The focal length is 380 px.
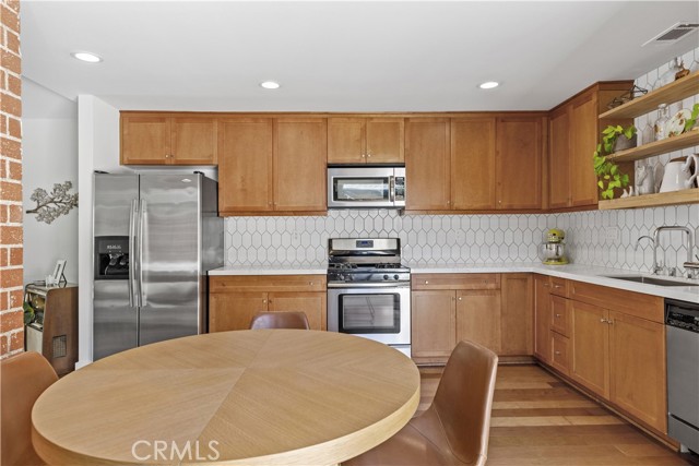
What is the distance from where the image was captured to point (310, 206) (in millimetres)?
3775

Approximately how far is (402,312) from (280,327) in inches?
62.0

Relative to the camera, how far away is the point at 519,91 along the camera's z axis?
3.23 m

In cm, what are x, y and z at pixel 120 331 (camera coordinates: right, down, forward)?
(-192, 83, 321)

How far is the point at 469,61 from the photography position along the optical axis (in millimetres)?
2660

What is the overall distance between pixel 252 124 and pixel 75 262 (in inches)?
92.8

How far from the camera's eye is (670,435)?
6.73 ft

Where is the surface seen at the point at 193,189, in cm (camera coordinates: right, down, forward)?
(-132, -37, 324)

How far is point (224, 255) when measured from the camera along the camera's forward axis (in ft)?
13.3

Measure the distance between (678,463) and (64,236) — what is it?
17.2ft

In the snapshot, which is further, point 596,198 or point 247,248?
point 247,248

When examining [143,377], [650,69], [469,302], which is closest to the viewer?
[143,377]

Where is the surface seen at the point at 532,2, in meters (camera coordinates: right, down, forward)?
(0.95, -1.19, 1.98)

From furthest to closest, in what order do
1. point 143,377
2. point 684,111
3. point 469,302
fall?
point 469,302, point 684,111, point 143,377

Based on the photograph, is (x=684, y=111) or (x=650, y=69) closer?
(x=684, y=111)

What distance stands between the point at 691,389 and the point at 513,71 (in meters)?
2.24

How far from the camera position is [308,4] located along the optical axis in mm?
1986

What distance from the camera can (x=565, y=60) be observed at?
264cm

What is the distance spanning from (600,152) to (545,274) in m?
1.08

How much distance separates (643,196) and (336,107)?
253 centimetres

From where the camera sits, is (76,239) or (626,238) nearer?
(626,238)

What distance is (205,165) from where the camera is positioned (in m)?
3.78

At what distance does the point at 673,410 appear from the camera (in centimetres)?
203
